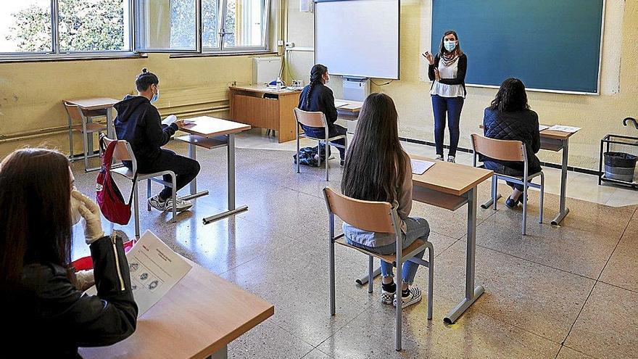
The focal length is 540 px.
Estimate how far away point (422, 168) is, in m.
3.092
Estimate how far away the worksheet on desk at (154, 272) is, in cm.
154.8
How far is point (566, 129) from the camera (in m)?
4.398
